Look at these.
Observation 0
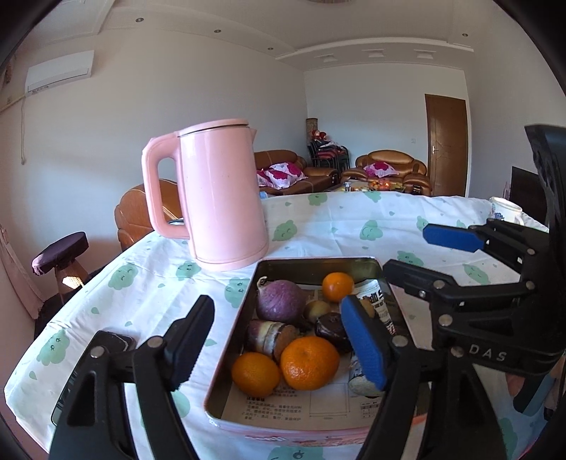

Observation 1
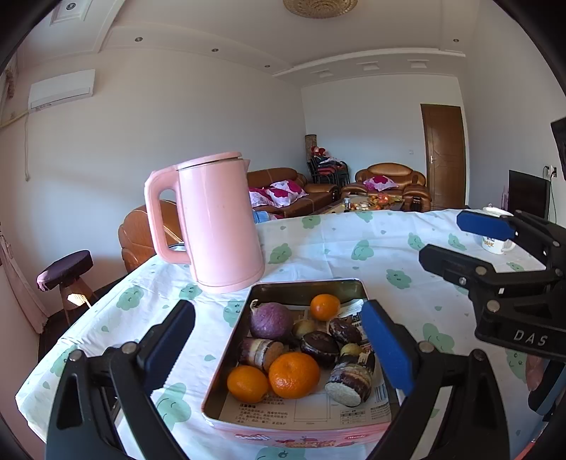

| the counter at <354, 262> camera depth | 0.404 metres |
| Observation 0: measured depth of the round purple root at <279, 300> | 0.195 metres |
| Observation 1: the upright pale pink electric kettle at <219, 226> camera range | 0.336 metres |
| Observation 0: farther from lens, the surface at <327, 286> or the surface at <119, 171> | the surface at <119, 171> |
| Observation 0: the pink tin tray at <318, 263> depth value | 0.259 metres |
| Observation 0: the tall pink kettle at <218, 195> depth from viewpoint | 0.301 metres |
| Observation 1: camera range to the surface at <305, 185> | 3.700 metres |
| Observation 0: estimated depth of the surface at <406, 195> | 0.448 metres |
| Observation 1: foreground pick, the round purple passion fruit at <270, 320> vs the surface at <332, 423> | the surface at <332, 423> |
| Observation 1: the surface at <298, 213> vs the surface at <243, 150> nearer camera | the surface at <298, 213> |
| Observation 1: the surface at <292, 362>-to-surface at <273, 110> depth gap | 3.313 metres |
